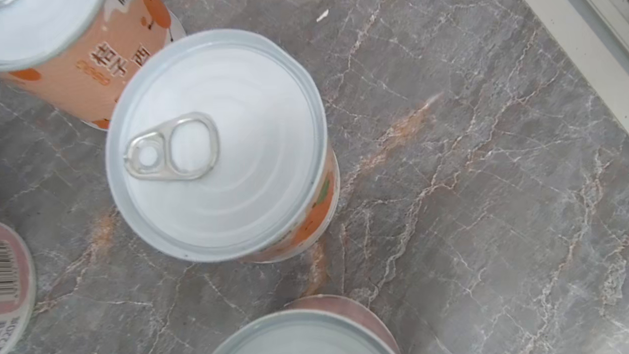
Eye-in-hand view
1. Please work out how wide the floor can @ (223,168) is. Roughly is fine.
About 3 inches across.
